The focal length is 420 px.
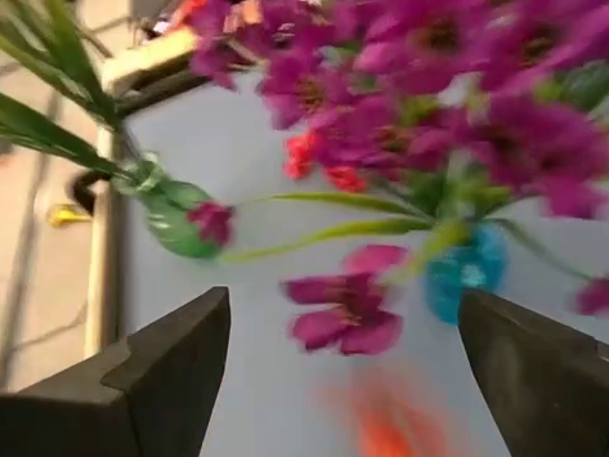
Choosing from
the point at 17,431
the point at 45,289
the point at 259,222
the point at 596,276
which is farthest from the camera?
the point at 45,289

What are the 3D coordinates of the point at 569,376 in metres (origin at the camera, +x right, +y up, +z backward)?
(0.044, -0.024, -0.067)

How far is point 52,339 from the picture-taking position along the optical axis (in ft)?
5.11

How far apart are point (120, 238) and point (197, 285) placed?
141 mm

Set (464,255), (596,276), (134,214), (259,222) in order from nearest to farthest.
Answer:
1. (464,255)
2. (596,276)
3. (259,222)
4. (134,214)

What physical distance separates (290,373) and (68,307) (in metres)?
1.53

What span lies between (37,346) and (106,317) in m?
1.39

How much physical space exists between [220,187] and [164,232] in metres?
0.12

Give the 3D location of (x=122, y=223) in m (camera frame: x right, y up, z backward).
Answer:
(-0.237, 0.007, -0.546)

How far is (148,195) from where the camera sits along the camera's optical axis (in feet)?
1.29

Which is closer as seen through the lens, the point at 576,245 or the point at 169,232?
the point at 576,245

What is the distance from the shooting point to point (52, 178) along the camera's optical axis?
202.4 centimetres

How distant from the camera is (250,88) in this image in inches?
24.10

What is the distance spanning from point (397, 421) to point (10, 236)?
2.11 meters

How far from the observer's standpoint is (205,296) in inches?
3.92

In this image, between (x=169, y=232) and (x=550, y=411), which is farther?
(x=169, y=232)

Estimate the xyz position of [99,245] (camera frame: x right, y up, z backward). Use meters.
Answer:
(-0.255, -0.021, -0.519)

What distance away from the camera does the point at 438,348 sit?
0.36m

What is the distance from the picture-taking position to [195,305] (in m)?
0.09

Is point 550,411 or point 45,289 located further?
point 45,289

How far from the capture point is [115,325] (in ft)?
1.52

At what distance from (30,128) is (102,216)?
0.26 meters

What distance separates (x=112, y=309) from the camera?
472 millimetres
